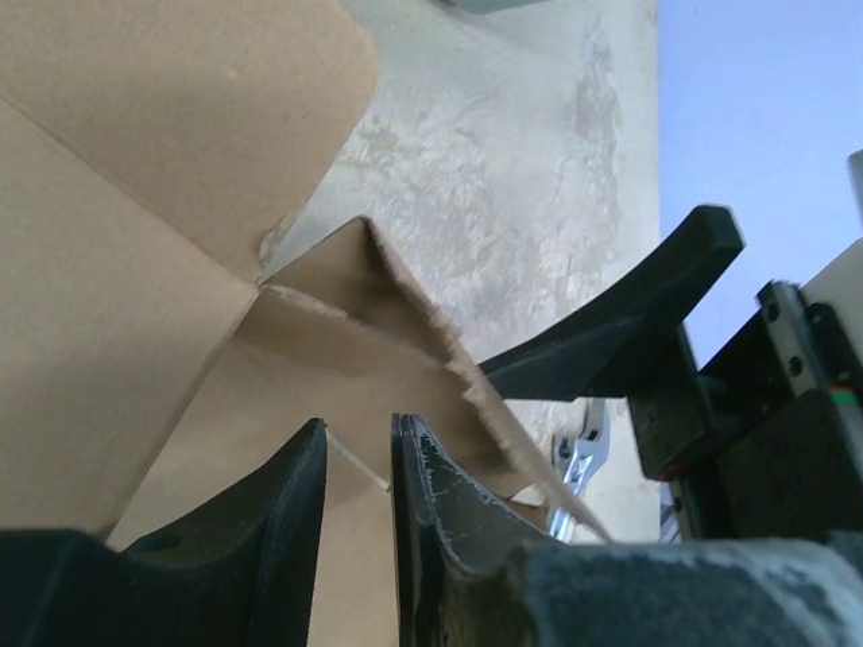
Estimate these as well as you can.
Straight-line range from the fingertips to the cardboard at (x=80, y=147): 8.7 centimeters.
